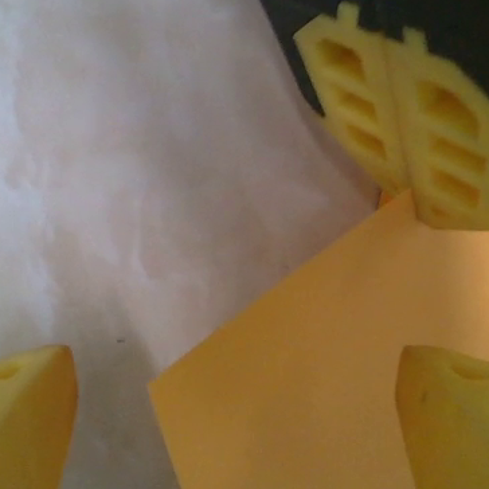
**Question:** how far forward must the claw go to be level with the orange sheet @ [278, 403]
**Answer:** 0.8 in.

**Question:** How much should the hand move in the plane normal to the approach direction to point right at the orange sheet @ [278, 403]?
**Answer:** 0.4 in to the right, then 1.2 in down.

